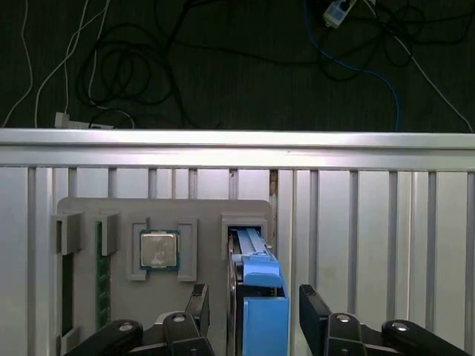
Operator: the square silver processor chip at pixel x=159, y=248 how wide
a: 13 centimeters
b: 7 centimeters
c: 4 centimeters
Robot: c: 4 centimeters
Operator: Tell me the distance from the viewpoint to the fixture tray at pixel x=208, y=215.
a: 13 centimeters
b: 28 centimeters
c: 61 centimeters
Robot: b: 28 centimeters
